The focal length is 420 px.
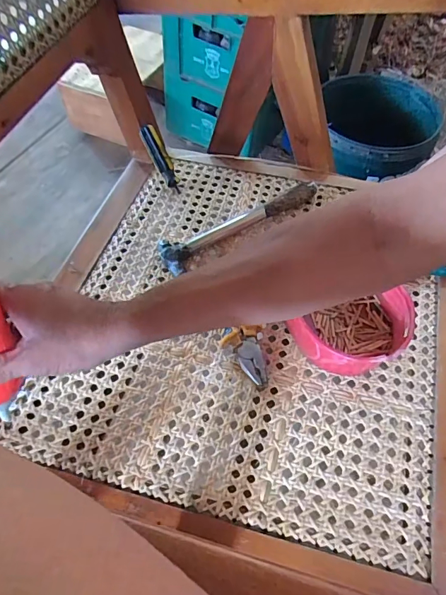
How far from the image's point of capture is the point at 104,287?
520mm

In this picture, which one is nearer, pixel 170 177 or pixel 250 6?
pixel 250 6

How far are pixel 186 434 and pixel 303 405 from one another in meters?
0.122

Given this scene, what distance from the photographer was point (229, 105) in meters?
0.570

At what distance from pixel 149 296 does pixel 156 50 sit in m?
1.330

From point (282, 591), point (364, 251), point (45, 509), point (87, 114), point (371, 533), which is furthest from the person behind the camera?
point (87, 114)

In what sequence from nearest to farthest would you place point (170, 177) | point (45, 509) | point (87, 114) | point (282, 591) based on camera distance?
point (45, 509)
point (282, 591)
point (170, 177)
point (87, 114)

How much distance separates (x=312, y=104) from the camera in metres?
0.552

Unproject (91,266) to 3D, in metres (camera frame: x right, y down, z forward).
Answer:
(-0.163, -0.038, 0.537)

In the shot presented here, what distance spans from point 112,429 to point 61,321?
0.134 m

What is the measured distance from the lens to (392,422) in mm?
412

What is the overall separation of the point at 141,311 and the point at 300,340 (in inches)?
7.33

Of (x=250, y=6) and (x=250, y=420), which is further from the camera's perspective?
(x=250, y=6)

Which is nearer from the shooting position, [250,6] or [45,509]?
[45,509]

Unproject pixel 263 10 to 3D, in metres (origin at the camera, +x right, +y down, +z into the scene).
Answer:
(0.047, -0.323, 0.476)

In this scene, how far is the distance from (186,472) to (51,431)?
0.140 m

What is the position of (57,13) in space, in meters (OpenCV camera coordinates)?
(-0.166, -0.287, 0.440)

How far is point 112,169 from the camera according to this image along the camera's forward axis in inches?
52.51

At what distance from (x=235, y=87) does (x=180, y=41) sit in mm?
762

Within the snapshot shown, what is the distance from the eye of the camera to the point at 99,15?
0.495 m

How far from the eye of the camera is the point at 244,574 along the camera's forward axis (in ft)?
0.417

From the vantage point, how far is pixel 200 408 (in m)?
0.427

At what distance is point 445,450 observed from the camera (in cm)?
39.3
